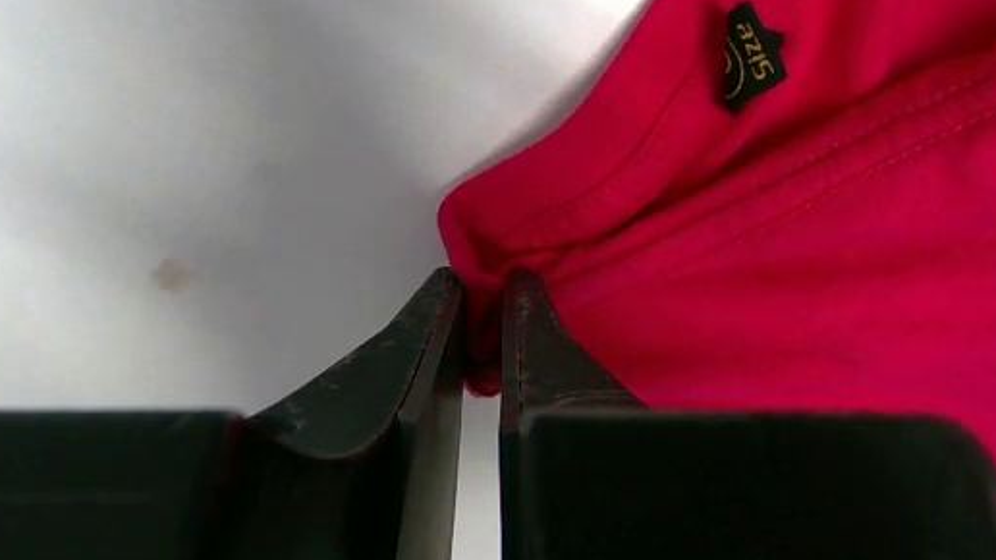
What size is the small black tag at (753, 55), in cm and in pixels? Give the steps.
Actual size ≈ 1.6 cm
Opposite edges: (753, 8), (753, 97)
Size in the image = 97 - 8 = 89 px
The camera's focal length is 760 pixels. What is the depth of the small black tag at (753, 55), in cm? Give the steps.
Distance = focal length * actual size / size in the image = 760 * 1.6 / 89 = 13.7 cm
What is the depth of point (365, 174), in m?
0.146
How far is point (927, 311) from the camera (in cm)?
16.0
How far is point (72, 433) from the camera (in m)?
0.034
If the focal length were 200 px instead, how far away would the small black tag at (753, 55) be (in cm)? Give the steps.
Distance = focal length * actual size / size in the image = 200 * 1.6 / 89 = 3.6 cm
